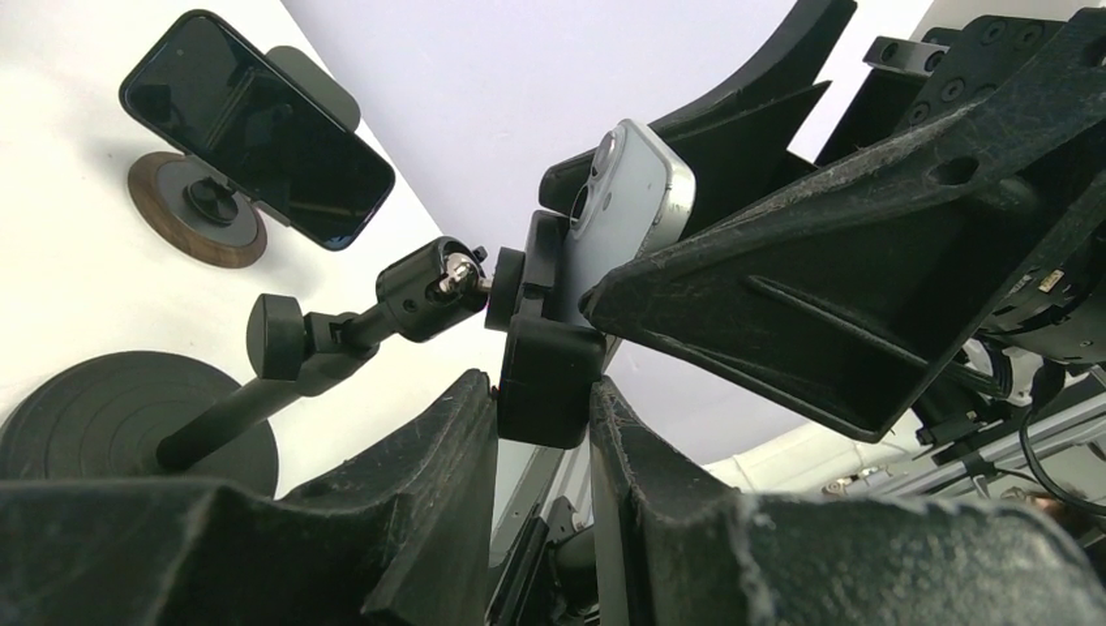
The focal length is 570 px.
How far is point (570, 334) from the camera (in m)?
0.14
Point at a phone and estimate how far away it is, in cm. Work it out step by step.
Pixel: (205, 91)
Edge pixels: (225, 175), (299, 87)
Span in pixels = √((299 - 225)² + (175 - 87)²) = 115 px
Real span ≈ 7.1 cm
Depth = focal length × real span / span in pixels = 570 × 7.1 / 115 = 35.2 cm
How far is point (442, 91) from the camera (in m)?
0.74
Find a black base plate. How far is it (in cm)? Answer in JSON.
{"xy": [86, 429], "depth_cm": 24.5}
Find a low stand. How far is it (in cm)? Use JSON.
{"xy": [201, 215], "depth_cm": 37.6}
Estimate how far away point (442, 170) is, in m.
0.76
